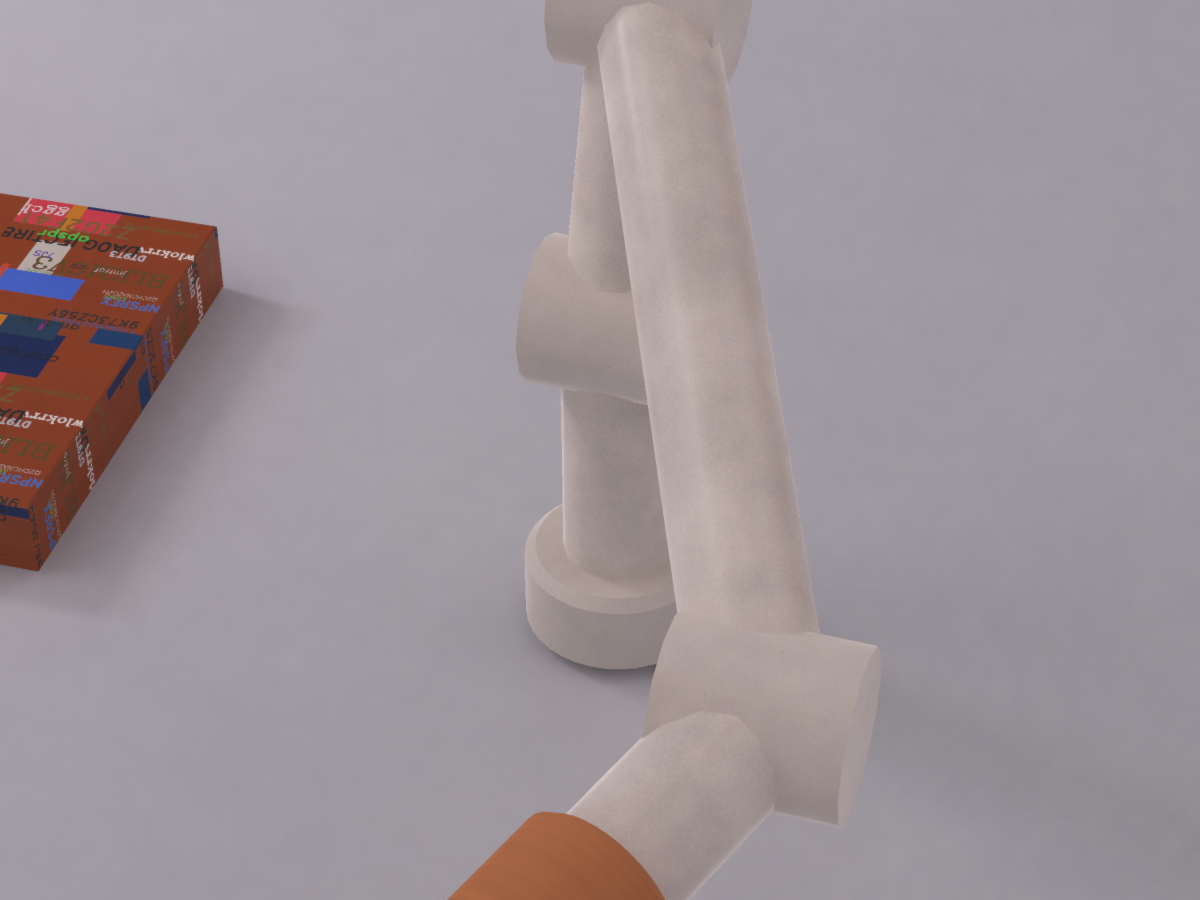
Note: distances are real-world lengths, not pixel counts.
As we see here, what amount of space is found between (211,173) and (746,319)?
1.643 ft

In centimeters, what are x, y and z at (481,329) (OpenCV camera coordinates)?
(-5.0, -5.1, 117.3)

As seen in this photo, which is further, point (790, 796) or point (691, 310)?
point (691, 310)

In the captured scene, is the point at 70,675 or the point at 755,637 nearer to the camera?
the point at 755,637

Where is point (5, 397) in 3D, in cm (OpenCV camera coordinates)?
(-23.4, -2.1, 108.3)

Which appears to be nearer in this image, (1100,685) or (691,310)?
(691,310)

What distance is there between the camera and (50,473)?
1.047 m

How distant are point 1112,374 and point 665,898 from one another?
0.478 metres

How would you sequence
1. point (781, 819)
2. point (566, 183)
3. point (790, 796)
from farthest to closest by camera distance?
point (566, 183)
point (781, 819)
point (790, 796)

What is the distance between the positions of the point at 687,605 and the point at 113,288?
0.432 m

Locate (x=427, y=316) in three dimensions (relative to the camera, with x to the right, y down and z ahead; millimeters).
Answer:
(-74, -57, 1180)

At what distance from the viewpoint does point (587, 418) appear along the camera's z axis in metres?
0.953

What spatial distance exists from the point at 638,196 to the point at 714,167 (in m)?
0.025

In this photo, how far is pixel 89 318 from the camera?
3.688 ft

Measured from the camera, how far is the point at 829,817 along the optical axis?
765 millimetres

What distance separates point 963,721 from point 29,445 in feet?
1.216

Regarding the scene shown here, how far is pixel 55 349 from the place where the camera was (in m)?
1.108

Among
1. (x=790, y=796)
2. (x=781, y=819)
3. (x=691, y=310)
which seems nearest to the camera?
(x=790, y=796)

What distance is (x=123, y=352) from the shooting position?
3.628 feet

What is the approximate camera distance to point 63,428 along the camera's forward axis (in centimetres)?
106.8

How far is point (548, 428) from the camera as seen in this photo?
1120 mm

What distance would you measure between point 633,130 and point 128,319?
0.333 metres

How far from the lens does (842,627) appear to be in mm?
1026
